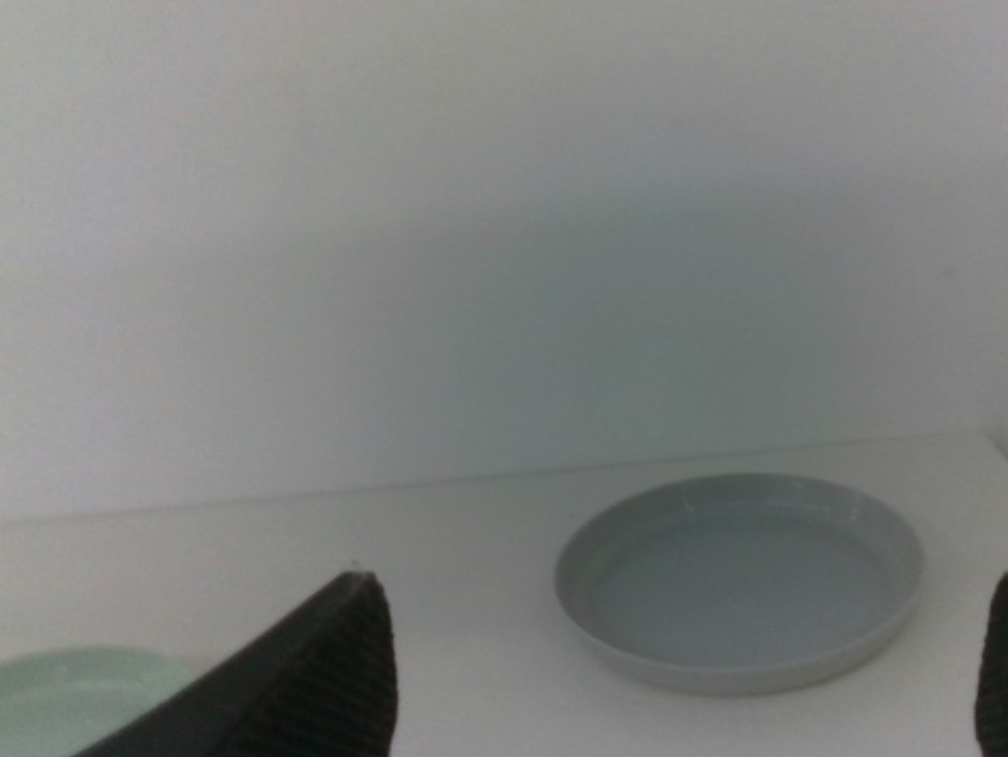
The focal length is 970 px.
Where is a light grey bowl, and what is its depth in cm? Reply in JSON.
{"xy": [742, 579], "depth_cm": 50.7}
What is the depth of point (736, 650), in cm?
45.0
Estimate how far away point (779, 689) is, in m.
0.42
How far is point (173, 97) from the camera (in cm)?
57.7
